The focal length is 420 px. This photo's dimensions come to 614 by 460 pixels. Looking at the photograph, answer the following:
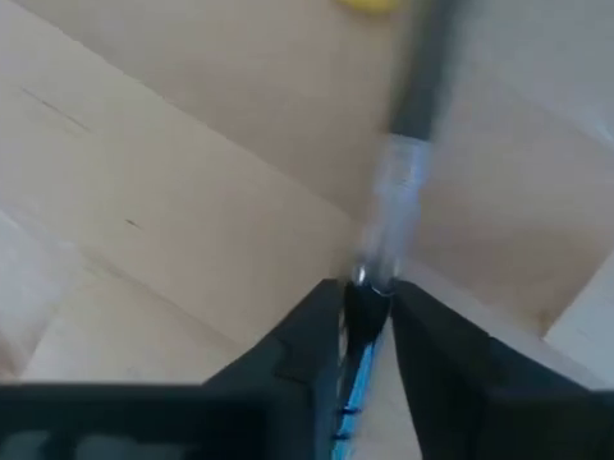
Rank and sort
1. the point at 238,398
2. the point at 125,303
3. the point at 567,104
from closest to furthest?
1. the point at 238,398
2. the point at 567,104
3. the point at 125,303

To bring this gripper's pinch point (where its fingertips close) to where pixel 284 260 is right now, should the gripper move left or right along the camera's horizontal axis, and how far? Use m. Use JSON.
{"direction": "left", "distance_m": 0.021}

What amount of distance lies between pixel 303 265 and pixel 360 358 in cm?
2.6

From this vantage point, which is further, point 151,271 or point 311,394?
point 151,271

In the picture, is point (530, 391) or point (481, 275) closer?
point (530, 391)

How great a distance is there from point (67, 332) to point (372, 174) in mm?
88

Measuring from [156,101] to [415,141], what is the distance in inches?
2.33

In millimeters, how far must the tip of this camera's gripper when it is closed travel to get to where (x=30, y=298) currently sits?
87

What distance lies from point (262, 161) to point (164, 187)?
25 mm

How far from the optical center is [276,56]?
0.09 metres

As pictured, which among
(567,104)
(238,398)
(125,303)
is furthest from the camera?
(125,303)

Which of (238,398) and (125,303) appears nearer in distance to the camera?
(238,398)

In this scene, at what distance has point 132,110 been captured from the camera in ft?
0.32

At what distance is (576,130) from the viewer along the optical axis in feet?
0.28

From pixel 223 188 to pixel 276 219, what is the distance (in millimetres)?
14

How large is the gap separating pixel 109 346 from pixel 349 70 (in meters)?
0.09

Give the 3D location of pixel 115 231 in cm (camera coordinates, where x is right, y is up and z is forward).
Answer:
(-4.6, 0.0, 10.3)

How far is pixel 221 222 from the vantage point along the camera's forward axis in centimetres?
9.9

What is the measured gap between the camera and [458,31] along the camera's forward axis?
0.09m

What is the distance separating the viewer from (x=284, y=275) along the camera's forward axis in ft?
0.33

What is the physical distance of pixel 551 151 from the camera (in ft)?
0.28

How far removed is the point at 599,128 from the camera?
8.4cm

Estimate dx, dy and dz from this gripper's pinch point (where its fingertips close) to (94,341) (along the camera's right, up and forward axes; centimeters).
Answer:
(-7.1, -1.1, 0.0)

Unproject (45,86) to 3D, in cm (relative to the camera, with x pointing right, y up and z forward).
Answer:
(-6.1, 3.4, 9.8)

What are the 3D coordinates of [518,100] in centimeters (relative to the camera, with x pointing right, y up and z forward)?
(4.5, 2.8, 8.5)

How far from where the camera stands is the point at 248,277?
0.329 feet
